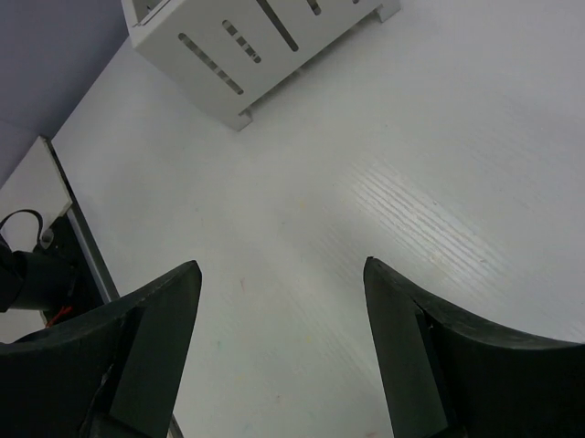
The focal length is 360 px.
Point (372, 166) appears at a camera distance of 28.4 cm.
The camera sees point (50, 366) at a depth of 5.9 cm.
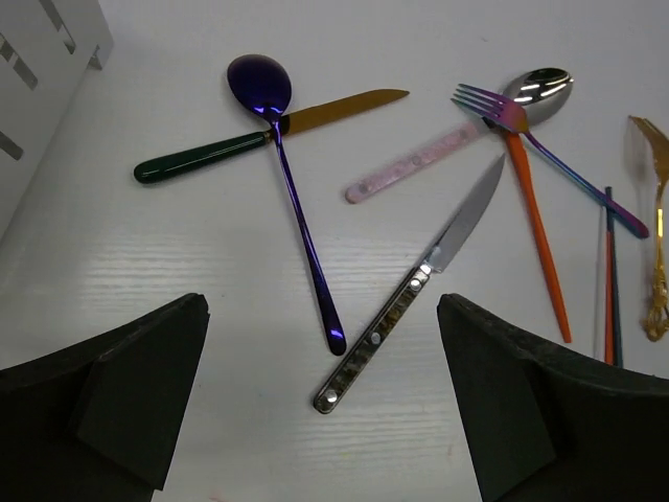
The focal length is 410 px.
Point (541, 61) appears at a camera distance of 34.4 cm.
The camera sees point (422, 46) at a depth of 31.2 cm.
